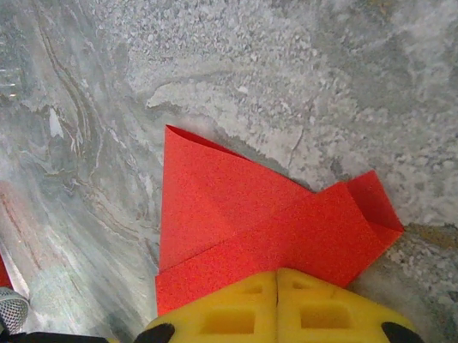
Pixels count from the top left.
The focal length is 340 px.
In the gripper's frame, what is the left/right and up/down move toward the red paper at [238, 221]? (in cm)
Left: 1.2 cm, up: 1.2 cm
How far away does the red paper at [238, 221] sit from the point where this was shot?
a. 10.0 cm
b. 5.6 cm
a.
